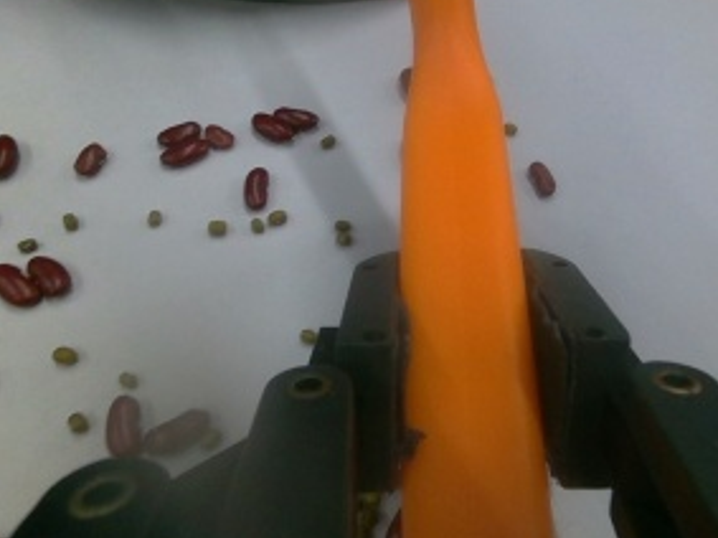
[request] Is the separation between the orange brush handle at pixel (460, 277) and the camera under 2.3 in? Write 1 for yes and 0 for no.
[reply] 0
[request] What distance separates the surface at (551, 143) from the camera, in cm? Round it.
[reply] Relative to the camera, the surface at (551, 143) sits at a depth of 20 cm.
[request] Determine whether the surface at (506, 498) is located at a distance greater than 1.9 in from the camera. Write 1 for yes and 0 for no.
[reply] 1
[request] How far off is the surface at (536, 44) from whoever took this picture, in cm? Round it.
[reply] In this image, the depth of the surface at (536, 44) is roughly 23 cm.
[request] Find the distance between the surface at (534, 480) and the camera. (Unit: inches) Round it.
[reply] The z-distance from the camera to the surface at (534, 480) is 3 in.
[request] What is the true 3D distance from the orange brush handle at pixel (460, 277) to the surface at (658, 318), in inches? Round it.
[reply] The distance separating the orange brush handle at pixel (460, 277) and the surface at (658, 318) is roughly 4 in.
